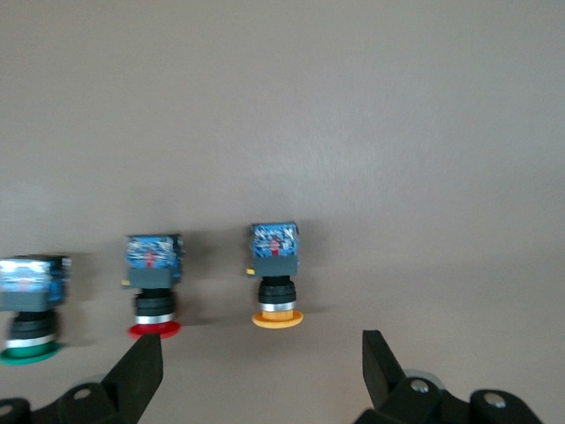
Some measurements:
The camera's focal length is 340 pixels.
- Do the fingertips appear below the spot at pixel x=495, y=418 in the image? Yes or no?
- No.
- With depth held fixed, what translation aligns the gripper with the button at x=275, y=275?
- Correction is 0.2 inches right and 0.1 inches up.
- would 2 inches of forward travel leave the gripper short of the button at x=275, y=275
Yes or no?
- yes
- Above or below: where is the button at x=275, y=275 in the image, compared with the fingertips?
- In the image, the button at x=275, y=275 is above the fingertips.
